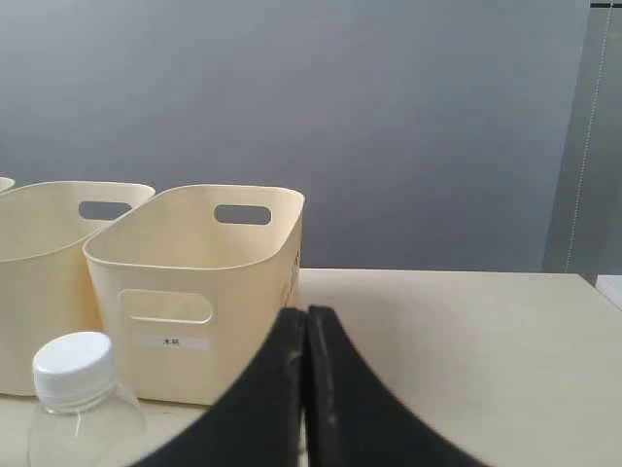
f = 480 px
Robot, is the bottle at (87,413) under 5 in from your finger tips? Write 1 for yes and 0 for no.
0
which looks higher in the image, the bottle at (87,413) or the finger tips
the finger tips
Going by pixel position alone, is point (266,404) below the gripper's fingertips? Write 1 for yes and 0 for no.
1
